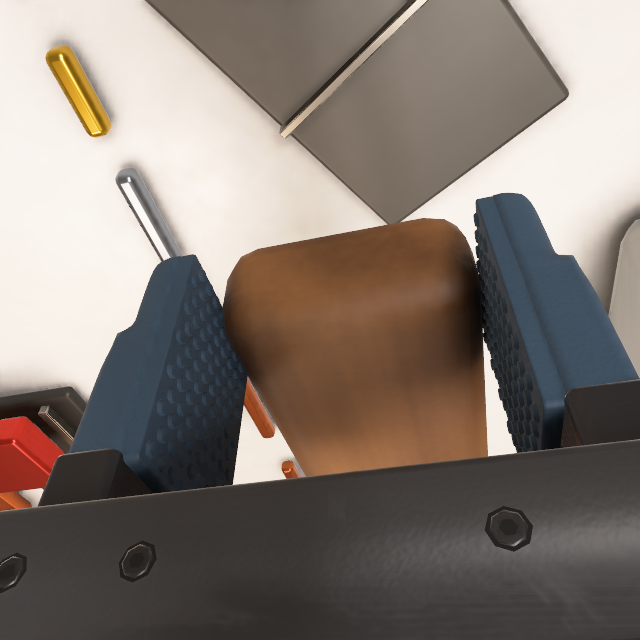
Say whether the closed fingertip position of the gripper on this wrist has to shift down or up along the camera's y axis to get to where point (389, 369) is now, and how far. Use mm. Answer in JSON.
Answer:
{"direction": "down", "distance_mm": 19}

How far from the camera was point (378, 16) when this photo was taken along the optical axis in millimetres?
279

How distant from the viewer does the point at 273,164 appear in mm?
347

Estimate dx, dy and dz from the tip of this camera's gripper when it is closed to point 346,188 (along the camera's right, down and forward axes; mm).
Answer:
(11, -78, 228)

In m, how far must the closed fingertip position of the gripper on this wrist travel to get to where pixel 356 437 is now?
0.045

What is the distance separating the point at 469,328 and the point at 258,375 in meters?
0.050

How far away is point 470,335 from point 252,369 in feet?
0.167

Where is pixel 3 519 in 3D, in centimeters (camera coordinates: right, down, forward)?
(-4.3, 2.7, 7.6)

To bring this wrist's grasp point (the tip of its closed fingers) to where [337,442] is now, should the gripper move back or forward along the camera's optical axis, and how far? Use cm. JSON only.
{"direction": "forward", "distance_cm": 2.3}

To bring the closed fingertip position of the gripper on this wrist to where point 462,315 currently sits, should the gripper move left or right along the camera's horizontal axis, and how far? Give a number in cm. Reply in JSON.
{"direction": "right", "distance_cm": 2.4}

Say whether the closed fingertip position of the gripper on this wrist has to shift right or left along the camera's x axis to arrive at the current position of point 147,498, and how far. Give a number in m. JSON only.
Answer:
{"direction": "left", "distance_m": 0.029}

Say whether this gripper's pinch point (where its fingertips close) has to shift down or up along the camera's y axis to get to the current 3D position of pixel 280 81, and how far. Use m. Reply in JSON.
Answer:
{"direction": "up", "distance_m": 0.123}

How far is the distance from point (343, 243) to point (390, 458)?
6.9 centimetres

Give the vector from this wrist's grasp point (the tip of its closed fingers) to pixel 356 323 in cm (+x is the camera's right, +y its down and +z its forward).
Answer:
(0.1, 0.8, -1.3)

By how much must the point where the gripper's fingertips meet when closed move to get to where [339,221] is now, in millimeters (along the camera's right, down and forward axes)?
(7, -60, 246)

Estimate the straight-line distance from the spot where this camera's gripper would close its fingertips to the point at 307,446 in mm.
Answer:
51

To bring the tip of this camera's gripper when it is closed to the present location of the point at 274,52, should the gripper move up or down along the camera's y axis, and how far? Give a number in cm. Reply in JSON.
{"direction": "up", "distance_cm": 13.4}

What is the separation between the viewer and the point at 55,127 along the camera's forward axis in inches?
13.05

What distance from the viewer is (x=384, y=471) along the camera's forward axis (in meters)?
0.067

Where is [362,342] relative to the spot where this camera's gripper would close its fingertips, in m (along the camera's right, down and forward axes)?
(0.003, 0.012, -0.009)
